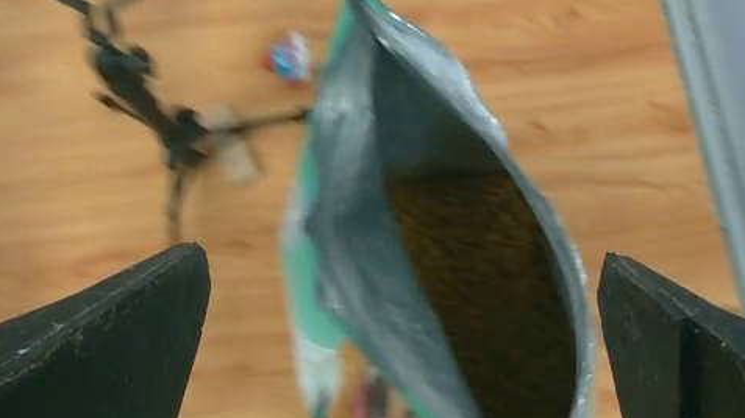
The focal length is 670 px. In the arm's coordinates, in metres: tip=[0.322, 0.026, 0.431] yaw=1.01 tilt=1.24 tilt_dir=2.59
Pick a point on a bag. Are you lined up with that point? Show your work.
Bag: at (430, 258)
Going straight down, the gripper lands at: (412, 322)
Error right in the image ≈ 0.005 m
Error up in the image ≈ 0.055 m
Image right, in the arm's axes = (cos(yaw), sin(yaw)) = (cos(1.01), sin(1.01)) = (0.532, 0.847)
Image up, in the arm's axes = (-sin(yaw), cos(yaw)) = (-0.847, 0.532)
Move = error right × image right + error up × image up = 0.005 × (0.532, 0.847) + 0.055 × (-0.847, 0.532) = (-0.044, 0.033) m
Goal = tip + move = (0.322, 0.026) + (-0.044, 0.033) = (0.278, 0.059) m
Length of the move = √((-0.044)² + 0.033²) = 0.055 m
Lined up (within 0.02 m)? 0.055 ≥ 0.02, so no
